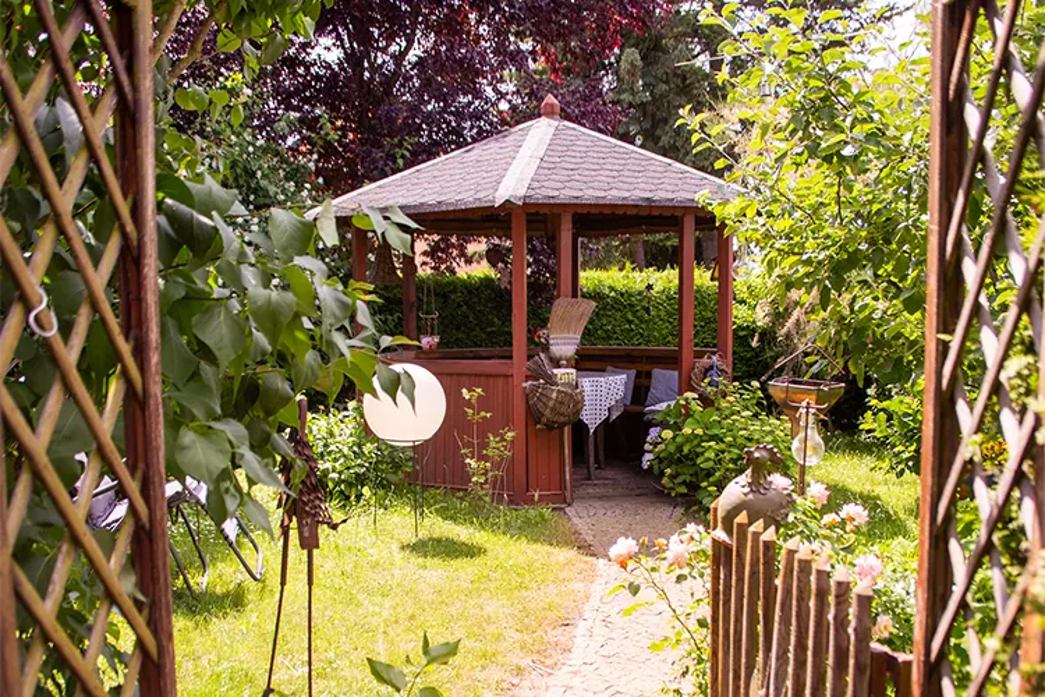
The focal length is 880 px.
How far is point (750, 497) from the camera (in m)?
3.29
